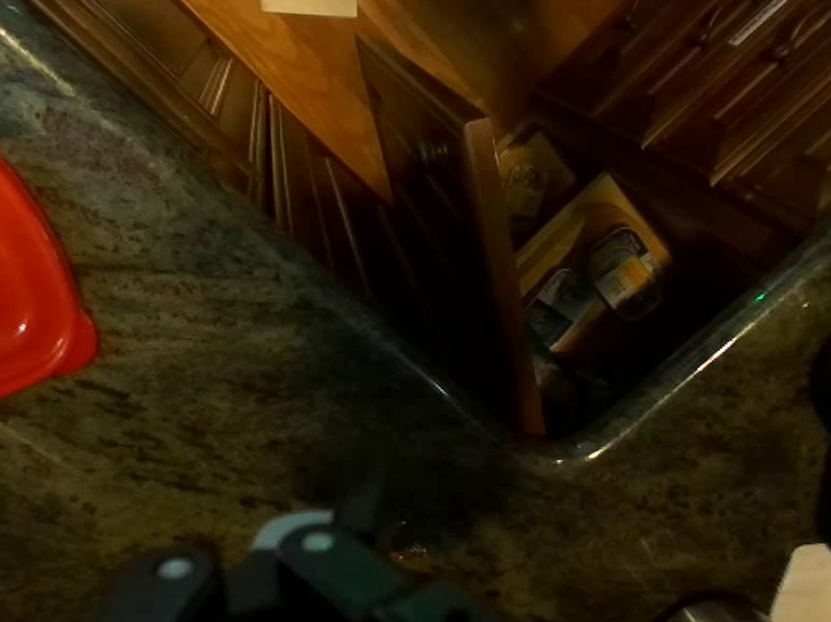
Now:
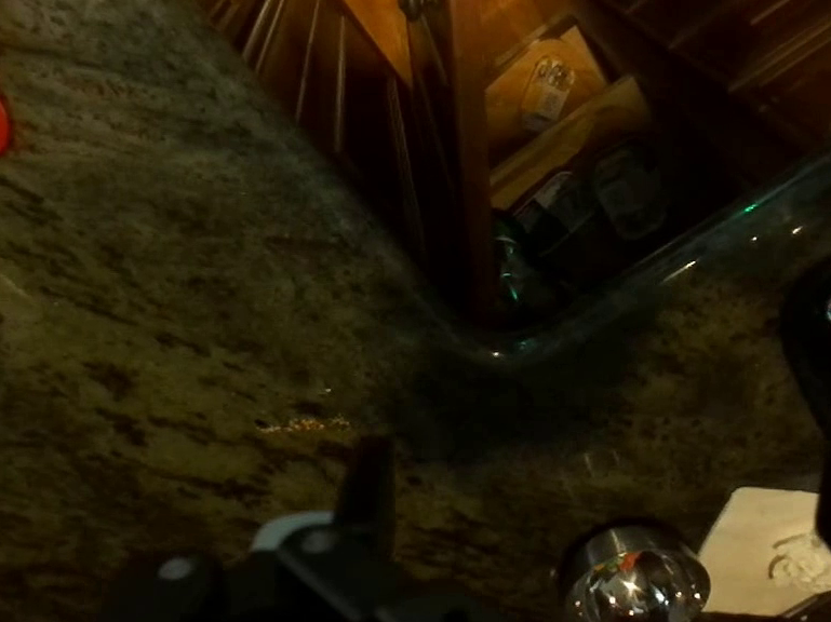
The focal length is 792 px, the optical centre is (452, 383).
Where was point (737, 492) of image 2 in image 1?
[796, 552]
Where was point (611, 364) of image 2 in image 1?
[661, 453]
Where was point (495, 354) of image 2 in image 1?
[556, 462]
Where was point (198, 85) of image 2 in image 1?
[263, 273]
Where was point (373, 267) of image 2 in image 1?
[434, 403]
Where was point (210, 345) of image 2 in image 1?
[290, 500]
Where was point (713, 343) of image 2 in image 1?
[752, 419]
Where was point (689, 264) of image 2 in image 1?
[719, 351]
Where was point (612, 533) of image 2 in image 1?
[686, 612]
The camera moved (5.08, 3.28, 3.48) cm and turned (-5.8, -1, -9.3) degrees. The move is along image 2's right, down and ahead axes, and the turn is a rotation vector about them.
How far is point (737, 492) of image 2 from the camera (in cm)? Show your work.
In image 1: (796, 552)
Lens distortion: small
Corrected for the turn = (796, 552) rotated by (5.8, 1, 9.3) degrees = (780, 524)
Parallax in x = 780 - 737 = 43 px
Pixels from centre = 780 - 452 = 328 px
Depth = (focal length * move right - pixels from centre * move ahead) / parallax = (792 * 5.08 - 328 * 3.48) / 43 = (4023.36 - 1141.44) / 43 = 2881.92 / 43 = 67.0 cm
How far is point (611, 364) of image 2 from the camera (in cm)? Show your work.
In image 1: (661, 453)
Lens distortion: small
Corrected for the turn = (661, 453) rotated by (5.8, 1, 9.3) degrees = (667, 407)
Parallax in x = 667 - 611 = 56 px
Pixels from centre = 667 - 452 = 215 px
Depth = (focal length * move right - pixels from centre * move ahead) / parallax = (792 * 5.08 - 215 * 3.48) / 56 = (4023.36 - 748.2) / 56 = 3275.16 / 56 = 58.5 cm
